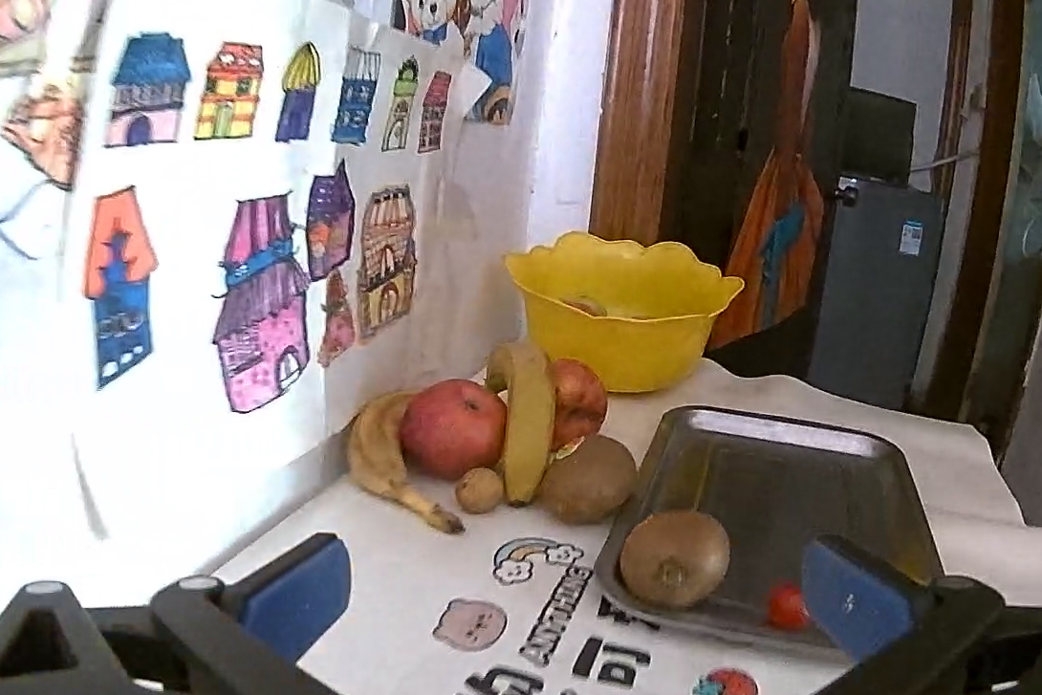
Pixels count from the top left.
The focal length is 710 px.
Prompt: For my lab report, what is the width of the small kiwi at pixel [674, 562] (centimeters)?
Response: 5.4 centimeters.

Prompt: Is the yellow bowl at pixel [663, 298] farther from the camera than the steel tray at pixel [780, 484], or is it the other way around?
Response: The yellow bowl.

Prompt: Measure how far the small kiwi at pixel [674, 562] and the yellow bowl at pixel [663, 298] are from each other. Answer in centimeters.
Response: 43.7 centimeters.

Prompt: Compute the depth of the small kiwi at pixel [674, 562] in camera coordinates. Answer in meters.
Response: 0.332 meters.

